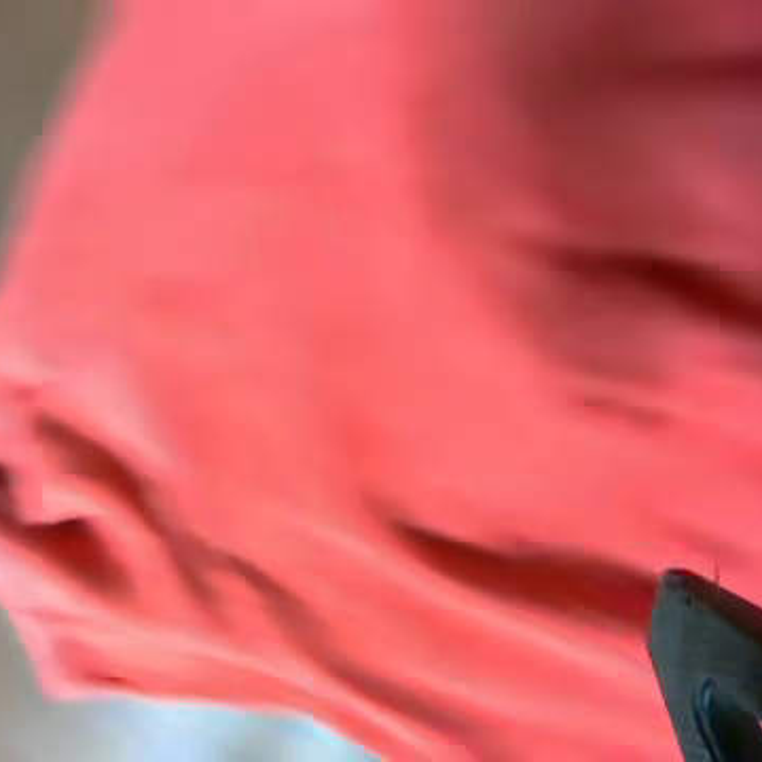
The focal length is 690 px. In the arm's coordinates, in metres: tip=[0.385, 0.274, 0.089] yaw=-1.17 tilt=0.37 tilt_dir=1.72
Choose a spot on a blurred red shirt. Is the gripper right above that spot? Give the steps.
Blurred red shirt: at (485, 318)
Spot straight below the gripper: (440, 396)
Offset right in the image ≈ 0.011 m
Offset up in the image ≈ 0.023 m
Image right, in the arm's axes = (cos(yaw), sin(yaw)) = (cos(-1.17), sin(-1.17)) = (0.390, -0.921)
Image up, in the arm's axes = (-sin(yaw), cos(yaw)) = (0.921, 0.390)
Move = offset right · image right + offset up · image up = 0.011 · (0.390, -0.921) + 0.023 · (0.921, 0.390) = (0.025, -0.001) m
New position = tip + move = (0.385, 0.274) + (0.025, -0.001) = (0.410, 0.273) m
Distance to move = √(0.025² + (-0.001)²) = 0.025 m
Lined up (within 0.02 m)? 0.025 ≥ 0.02, so no
